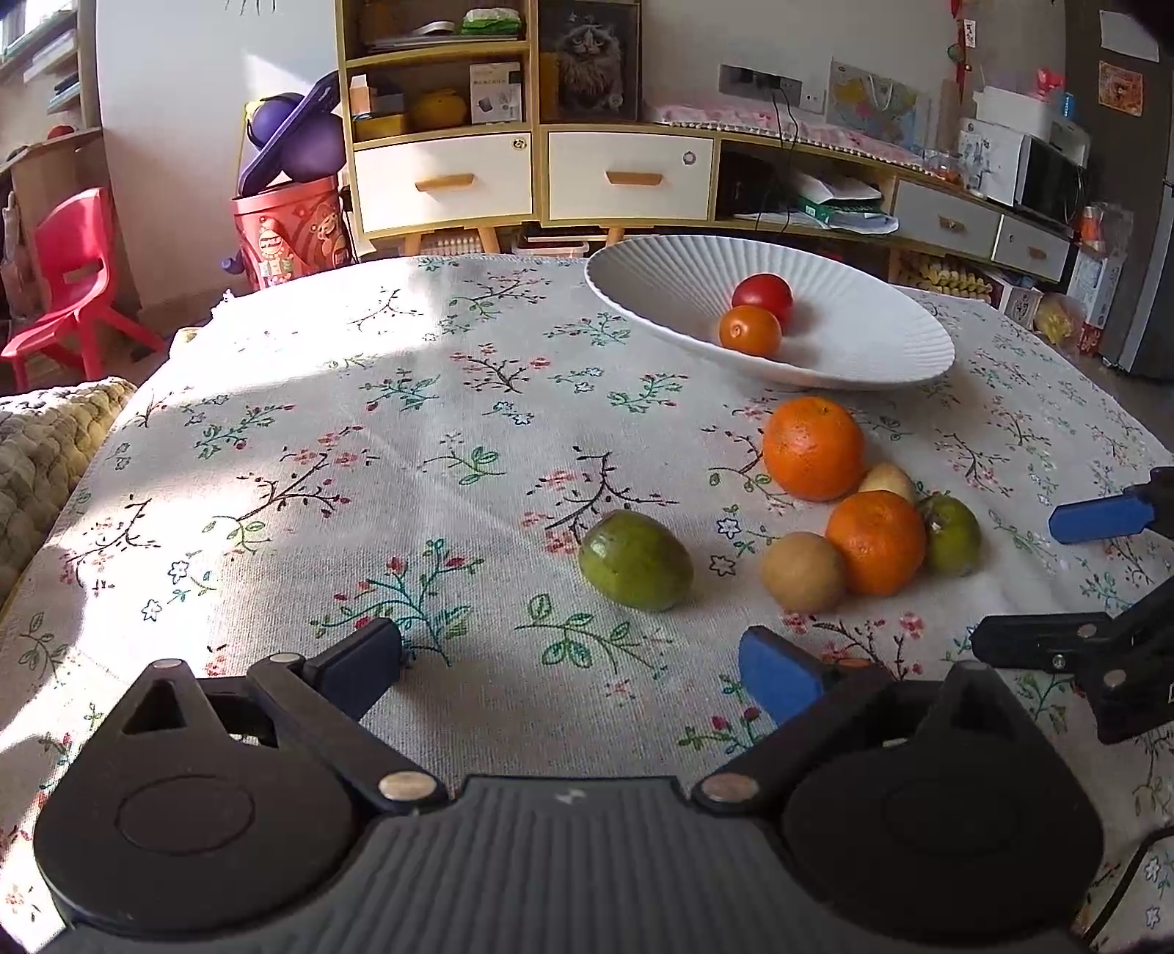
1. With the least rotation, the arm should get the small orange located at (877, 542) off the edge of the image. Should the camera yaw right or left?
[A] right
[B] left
[B]
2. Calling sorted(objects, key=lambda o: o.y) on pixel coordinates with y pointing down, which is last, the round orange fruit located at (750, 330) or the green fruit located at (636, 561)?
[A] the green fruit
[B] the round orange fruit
[A]
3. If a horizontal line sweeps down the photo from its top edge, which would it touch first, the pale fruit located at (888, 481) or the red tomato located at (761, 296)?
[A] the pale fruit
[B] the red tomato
[B]
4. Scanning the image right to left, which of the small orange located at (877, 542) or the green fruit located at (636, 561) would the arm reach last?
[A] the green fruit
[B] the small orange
[A]
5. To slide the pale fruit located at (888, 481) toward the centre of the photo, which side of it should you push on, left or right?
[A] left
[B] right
[B]
